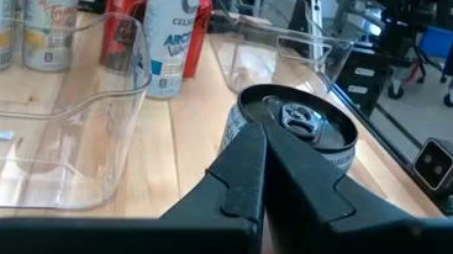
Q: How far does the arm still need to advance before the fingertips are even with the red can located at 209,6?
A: 41.3 centimeters
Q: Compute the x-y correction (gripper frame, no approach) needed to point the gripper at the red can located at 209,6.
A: 3.1 centimeters to the left and 4.0 centimeters down
